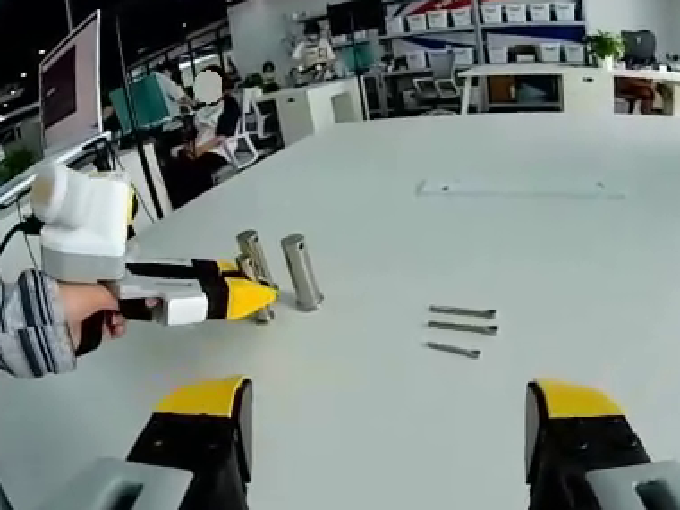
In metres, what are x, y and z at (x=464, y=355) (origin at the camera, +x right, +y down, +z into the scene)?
(0.084, 0.070, 0.244)

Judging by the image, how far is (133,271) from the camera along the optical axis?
259 mm

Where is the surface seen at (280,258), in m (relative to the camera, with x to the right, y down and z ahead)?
(-0.067, 0.005, 0.423)

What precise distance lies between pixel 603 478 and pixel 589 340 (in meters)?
0.182

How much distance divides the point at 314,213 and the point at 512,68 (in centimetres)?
321.0

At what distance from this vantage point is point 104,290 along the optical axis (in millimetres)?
215

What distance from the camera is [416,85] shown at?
4.674 m

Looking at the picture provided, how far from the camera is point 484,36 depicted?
4.167 meters

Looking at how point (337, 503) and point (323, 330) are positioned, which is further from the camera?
point (323, 330)

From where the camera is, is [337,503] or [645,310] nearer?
[337,503]

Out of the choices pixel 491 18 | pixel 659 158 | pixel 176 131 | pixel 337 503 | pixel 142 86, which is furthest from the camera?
pixel 491 18

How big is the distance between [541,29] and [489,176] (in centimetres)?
487.1

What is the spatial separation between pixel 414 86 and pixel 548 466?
528.9cm

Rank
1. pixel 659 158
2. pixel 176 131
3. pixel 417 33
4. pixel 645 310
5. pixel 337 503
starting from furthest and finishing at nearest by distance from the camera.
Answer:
pixel 417 33 > pixel 176 131 > pixel 659 158 > pixel 645 310 > pixel 337 503

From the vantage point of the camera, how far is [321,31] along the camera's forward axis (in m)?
4.745

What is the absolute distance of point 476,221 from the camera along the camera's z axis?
1.351 feet

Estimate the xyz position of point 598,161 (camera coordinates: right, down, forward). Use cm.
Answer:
(42.0, -14.4, 50.0)

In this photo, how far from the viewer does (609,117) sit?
0.754m

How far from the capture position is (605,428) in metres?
0.092

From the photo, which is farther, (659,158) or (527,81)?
(527,81)

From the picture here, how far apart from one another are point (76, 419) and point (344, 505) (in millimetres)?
230

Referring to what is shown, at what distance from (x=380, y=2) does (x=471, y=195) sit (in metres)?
3.931

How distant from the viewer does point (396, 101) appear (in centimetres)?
509.5
